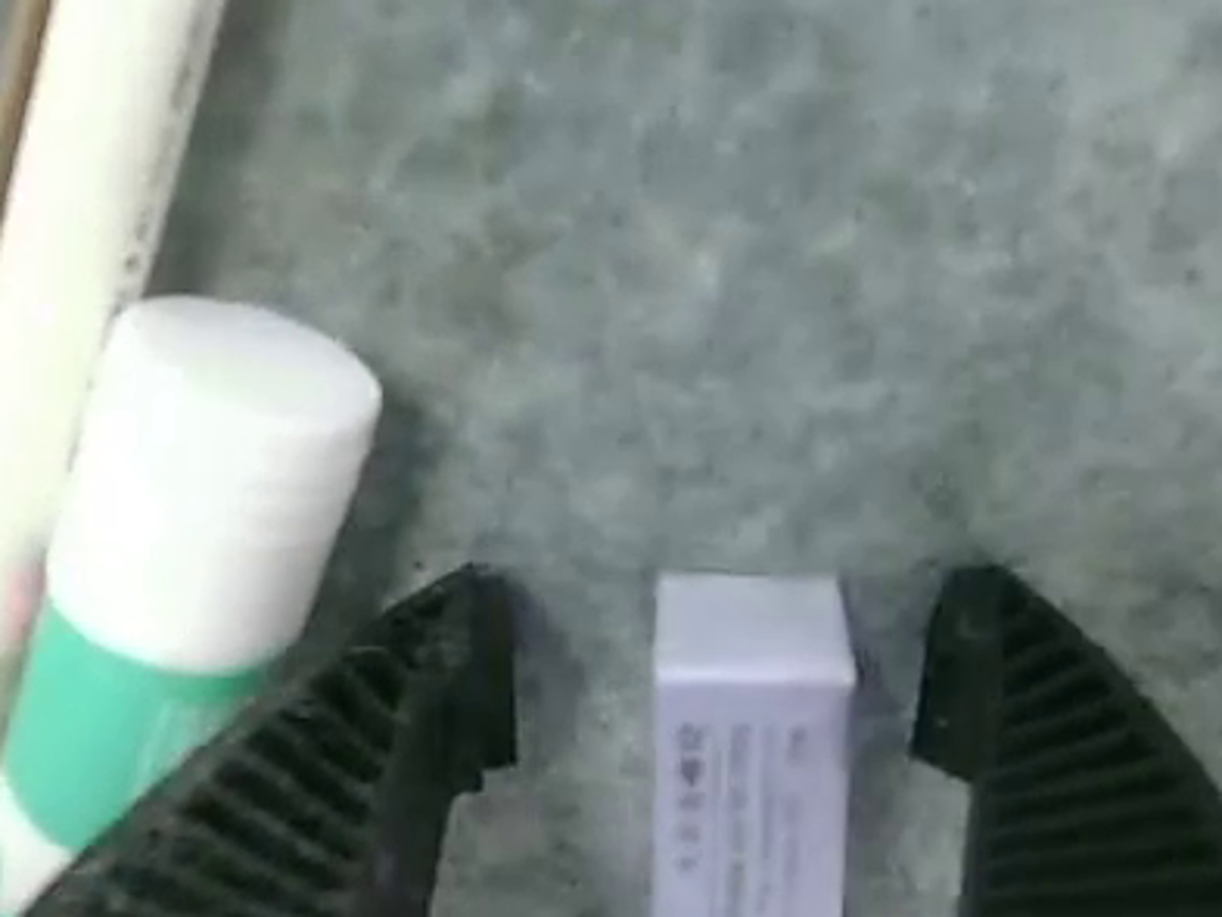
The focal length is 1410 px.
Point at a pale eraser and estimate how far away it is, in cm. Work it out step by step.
Pixel: (750, 884)
Endpoints: (654, 883), (840, 886)
Size in the image = sqrt((840 - 654)^2 + (886 - 883)^2) = 186 px
Real size: about 1.5 cm
Depth = focal length * real size / size in the image = 1410 * 1.5 / 186 = 11.4 cm
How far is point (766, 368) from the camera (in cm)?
11.0
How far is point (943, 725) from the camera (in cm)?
11.3
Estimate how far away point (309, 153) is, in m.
0.106
